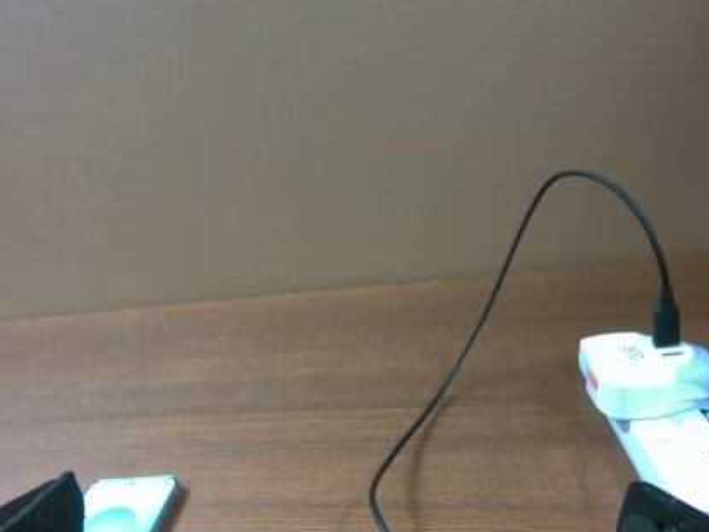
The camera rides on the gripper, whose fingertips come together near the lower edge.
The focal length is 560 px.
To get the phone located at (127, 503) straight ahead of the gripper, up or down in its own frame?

Shift down.

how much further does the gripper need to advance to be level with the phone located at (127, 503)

205 mm along the approach axis.

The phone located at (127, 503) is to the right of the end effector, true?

nope

